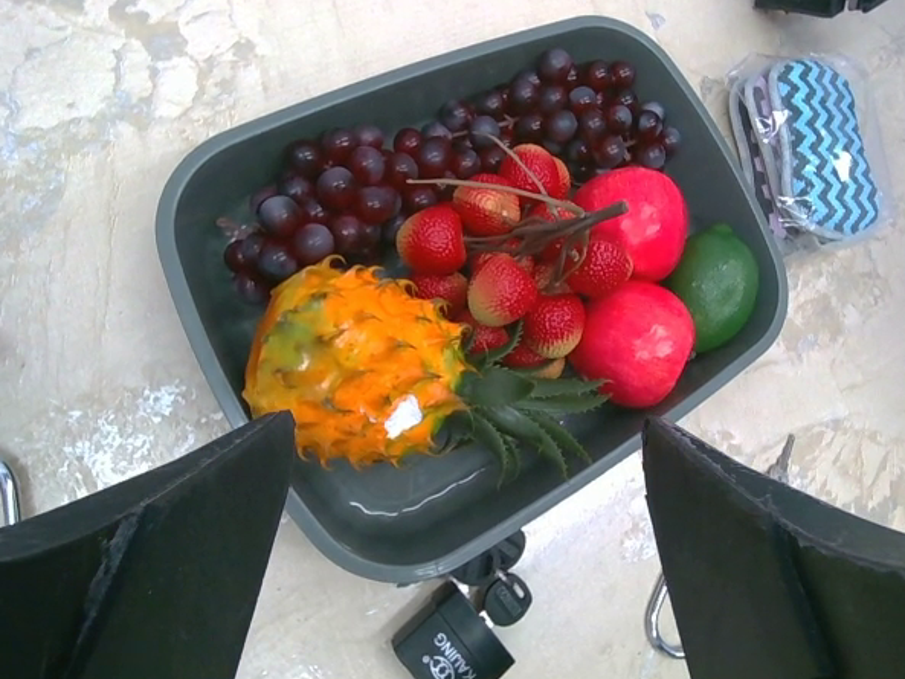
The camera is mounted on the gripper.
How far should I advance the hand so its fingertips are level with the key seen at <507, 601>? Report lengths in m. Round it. 0.03 m.
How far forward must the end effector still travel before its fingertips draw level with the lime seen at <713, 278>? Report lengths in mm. Roughly 200 mm ahead of the tips.
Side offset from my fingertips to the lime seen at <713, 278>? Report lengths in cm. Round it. Maybe 15 cm right.
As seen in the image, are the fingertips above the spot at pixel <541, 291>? No.
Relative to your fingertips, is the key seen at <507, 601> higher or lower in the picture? The key seen at <507, 601> is lower in the picture.
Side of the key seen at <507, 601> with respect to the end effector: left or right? Looks like right.
